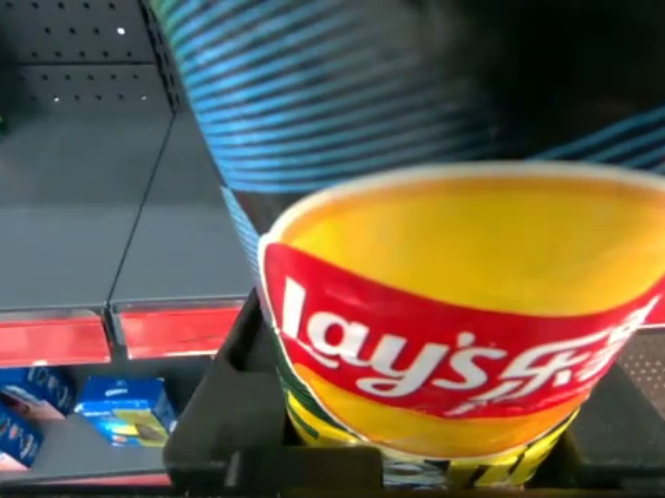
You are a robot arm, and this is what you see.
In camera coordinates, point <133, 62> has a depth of 21.3 in.
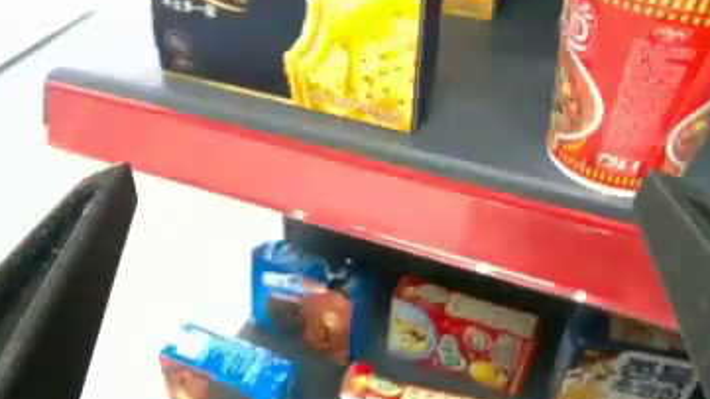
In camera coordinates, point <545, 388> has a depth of 26.6 in.
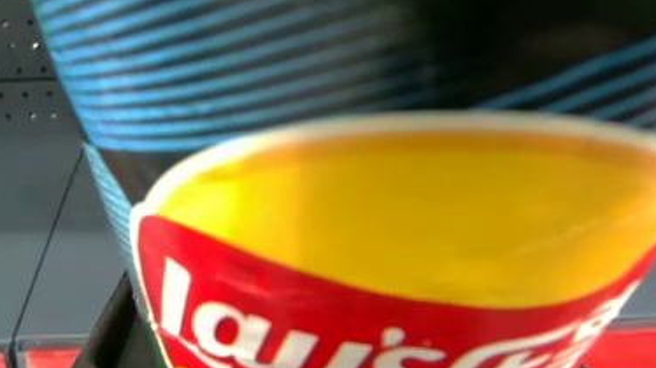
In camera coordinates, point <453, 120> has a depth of 1.7 in.
